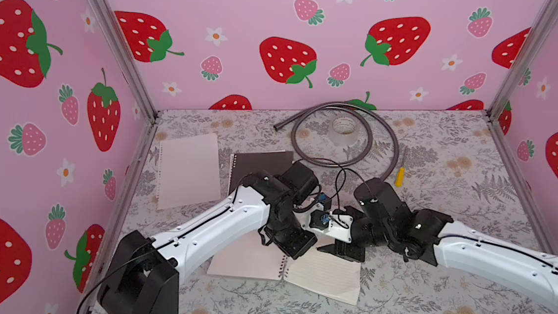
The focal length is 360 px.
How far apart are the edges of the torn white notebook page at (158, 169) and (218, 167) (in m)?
0.180
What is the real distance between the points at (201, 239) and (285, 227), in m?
0.218
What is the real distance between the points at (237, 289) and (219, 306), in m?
0.055
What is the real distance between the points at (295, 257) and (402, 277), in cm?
32.8
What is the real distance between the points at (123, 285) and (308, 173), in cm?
34.5
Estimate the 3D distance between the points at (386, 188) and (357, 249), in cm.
16.6
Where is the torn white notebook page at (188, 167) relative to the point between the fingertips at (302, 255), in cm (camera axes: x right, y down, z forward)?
-34.7, -18.0, 28.5
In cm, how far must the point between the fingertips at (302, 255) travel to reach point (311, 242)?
10.8
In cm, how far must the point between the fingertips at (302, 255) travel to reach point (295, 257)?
10.9
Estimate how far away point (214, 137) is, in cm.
117.6
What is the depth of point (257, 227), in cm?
57.7
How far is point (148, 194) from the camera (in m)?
1.037
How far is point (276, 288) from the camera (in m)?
0.870
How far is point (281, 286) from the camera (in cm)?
87.1
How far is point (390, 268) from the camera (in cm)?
90.0
